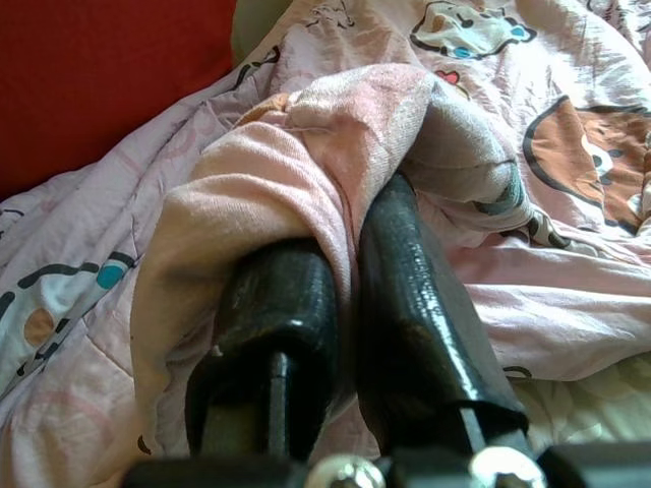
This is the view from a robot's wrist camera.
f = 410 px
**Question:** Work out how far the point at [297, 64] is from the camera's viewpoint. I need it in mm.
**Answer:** Depth: 621 mm.

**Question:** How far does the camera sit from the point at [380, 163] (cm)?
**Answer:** Close to 7.1 cm.

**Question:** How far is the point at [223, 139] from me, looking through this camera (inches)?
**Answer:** The depth is 3.2 in.

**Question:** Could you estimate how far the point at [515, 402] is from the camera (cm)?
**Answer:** The camera is 7.1 cm from the point at [515, 402].

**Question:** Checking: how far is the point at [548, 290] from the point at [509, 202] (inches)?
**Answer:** It's about 10.4 in.

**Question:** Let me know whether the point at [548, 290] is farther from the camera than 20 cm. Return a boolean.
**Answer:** True

